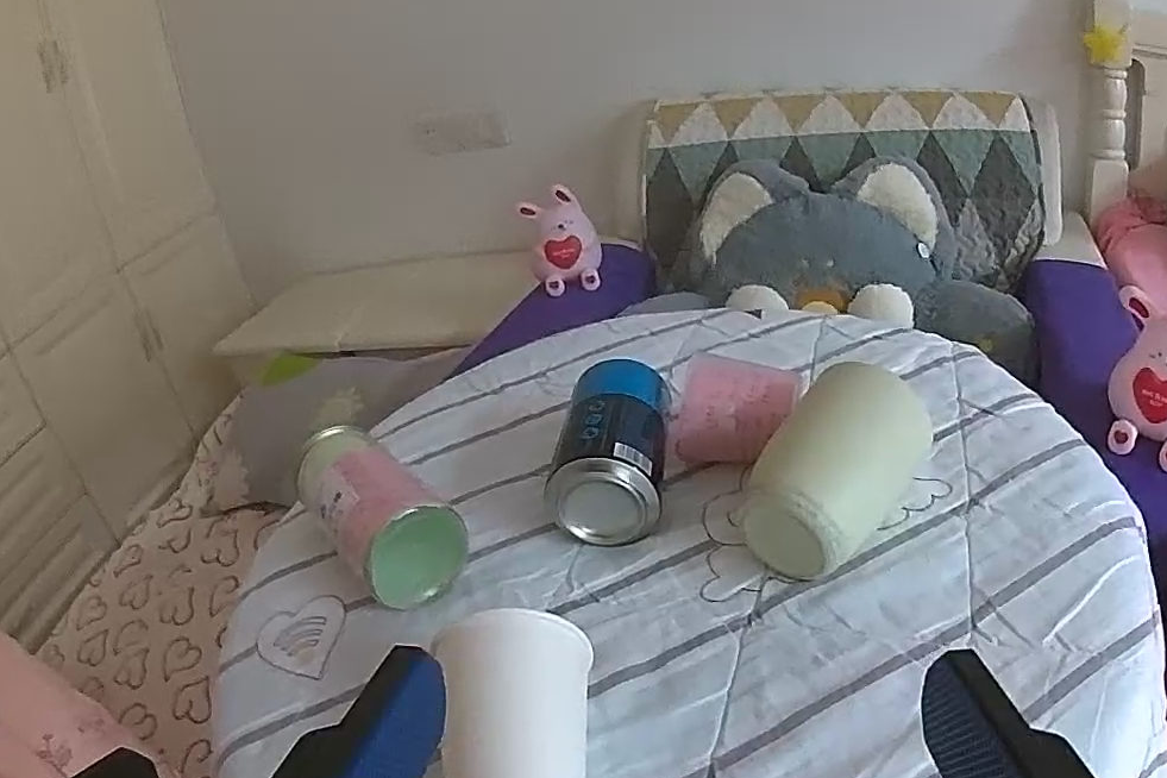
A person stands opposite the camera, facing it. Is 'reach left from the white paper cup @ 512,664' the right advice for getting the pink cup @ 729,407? yes
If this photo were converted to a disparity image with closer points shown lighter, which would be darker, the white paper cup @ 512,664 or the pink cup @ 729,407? the pink cup
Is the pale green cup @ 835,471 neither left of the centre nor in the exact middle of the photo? yes
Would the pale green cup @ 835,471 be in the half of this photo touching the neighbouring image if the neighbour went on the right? yes
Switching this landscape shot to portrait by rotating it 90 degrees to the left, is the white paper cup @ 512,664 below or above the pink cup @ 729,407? below
